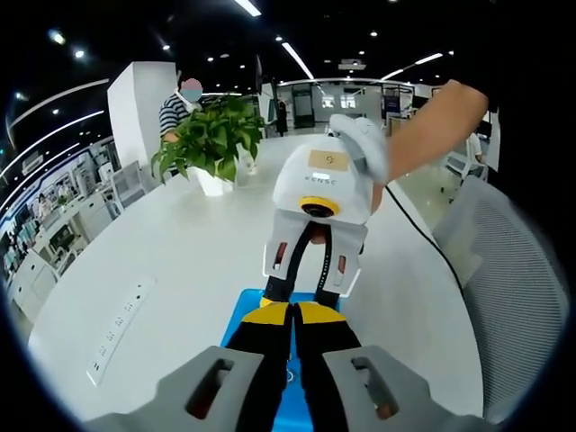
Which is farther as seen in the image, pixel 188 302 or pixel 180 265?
pixel 180 265

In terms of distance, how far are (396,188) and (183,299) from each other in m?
0.626

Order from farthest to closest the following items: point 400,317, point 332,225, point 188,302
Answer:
point 188,302 → point 400,317 → point 332,225

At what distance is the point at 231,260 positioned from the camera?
0.351m

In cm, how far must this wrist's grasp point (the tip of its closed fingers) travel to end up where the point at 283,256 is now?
6.1

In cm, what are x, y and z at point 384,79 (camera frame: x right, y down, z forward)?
(294.7, -434.0, 432.9)

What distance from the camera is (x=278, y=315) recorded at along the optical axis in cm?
9.2

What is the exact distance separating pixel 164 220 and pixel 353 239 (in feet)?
1.971

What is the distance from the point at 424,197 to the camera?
6.733 feet

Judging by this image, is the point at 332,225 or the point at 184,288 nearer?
the point at 332,225

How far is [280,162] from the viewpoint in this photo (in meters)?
0.889

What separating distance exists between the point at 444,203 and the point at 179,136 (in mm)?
2692

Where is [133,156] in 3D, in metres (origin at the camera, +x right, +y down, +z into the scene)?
(-2.552, -0.976, 2.163)

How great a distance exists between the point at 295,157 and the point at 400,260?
0.284 m

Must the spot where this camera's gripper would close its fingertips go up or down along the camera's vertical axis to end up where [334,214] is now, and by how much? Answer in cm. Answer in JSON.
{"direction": "up", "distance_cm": 6.0}

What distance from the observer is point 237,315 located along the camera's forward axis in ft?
0.650

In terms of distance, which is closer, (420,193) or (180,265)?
(180,265)

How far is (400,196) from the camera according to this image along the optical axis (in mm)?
483

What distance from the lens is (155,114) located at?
2.131 meters

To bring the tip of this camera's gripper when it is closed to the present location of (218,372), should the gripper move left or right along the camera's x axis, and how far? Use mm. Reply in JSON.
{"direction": "left", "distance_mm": 28}

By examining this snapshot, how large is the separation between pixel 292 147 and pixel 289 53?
4.223 meters

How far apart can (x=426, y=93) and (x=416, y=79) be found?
53.7 centimetres

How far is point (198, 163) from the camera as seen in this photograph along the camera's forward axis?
0.476 metres

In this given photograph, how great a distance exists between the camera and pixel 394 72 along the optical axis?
12.964 feet

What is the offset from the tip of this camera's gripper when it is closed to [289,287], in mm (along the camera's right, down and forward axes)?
(-6, 6, 48)

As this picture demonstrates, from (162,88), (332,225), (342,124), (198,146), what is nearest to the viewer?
(342,124)

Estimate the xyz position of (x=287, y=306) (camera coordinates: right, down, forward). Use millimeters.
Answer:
(-3, 55, 108)
